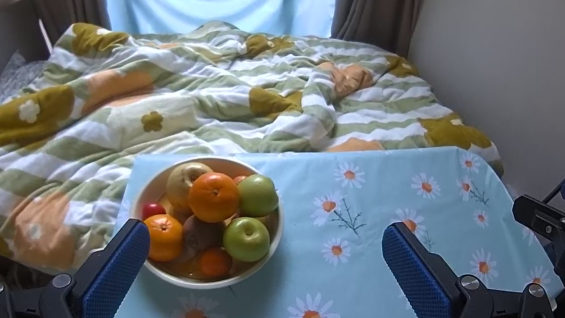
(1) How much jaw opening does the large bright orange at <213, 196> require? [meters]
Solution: About 0.058 meters, judging by the image.
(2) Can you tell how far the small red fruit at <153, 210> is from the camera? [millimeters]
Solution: Close to 336 millimeters.
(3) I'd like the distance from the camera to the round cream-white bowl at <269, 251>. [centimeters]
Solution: The camera is 30.4 centimeters from the round cream-white bowl at <269, 251>.
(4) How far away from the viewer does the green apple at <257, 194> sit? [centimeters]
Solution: Around 32.7 centimeters.
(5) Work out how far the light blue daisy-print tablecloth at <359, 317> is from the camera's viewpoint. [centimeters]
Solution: Depth: 27.2 centimeters.
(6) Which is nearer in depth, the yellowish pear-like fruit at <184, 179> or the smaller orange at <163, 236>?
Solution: The smaller orange is closest.
